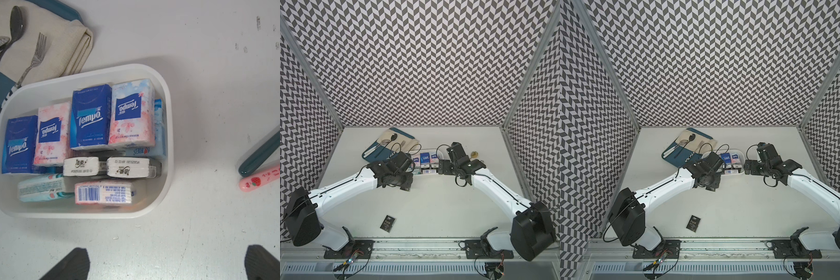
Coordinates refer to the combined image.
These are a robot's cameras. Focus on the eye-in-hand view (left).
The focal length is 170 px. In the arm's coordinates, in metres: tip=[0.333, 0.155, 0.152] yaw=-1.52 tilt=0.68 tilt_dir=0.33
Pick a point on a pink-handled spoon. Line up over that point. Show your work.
Pink-handled spoon: at (276, 174)
Going straight down, the gripper lands at: (179, 213)
Offset right in the picture ≈ 0.116 m
Offset up in the picture ≈ 0.047 m
Picture right, in the arm's axes = (cos(yaw), sin(yaw)) = (cos(-1.52), sin(-1.52)) = (0.051, -0.999)
Picture up, in the arm's axes = (-sin(yaw), cos(yaw)) = (0.999, 0.051)
Move = offset right × picture right + offset up × picture up = 0.116 × (0.051, -0.999) + 0.047 × (0.999, 0.051) = (0.053, -0.113) m
New position = tip + move = (0.333, 0.155) + (0.053, -0.113) = (0.386, 0.042) m
Distance to move = √(0.053² + (-0.113)²) = 0.125 m
Lined up already (within 0.02 m)? 0.125 ≥ 0.02, so no
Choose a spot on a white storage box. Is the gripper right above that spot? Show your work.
White storage box: at (168, 104)
Going straight down, the gripper lands at: (179, 213)
Offset right in the picture ≈ -0.004 m
Offset up in the picture ≈ 0.115 m
Picture right, in the arm's axes = (cos(yaw), sin(yaw)) = (cos(-1.52), sin(-1.52)) = (0.051, -0.999)
Picture up, in the arm's axes = (-sin(yaw), cos(yaw)) = (0.999, 0.051)
Move = offset right × picture right + offset up × picture up = -0.004 × (0.051, -0.999) + 0.115 × (0.999, 0.051) = (0.115, 0.010) m
New position = tip + move = (0.333, 0.155) + (0.115, 0.010) = (0.448, 0.165) m
Distance to move = √(0.115² + 0.010²) = 0.115 m
Lined up (within 0.02 m)? 0.115 ≥ 0.02, so no
